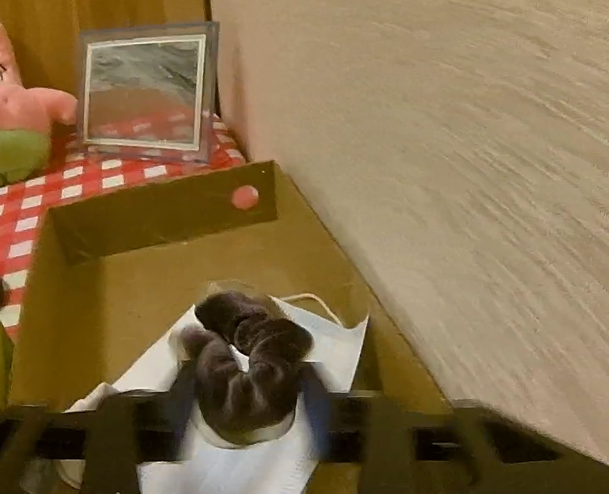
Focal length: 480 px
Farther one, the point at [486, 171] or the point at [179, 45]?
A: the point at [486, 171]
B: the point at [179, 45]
B
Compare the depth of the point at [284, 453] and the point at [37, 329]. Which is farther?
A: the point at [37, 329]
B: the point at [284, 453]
A
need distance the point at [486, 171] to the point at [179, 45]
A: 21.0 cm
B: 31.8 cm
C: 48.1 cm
C
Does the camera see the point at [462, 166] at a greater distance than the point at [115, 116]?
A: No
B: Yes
A
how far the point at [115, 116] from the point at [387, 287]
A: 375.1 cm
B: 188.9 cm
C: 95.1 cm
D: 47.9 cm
D
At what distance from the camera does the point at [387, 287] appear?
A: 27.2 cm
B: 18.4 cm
A
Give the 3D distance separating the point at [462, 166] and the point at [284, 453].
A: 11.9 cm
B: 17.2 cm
B
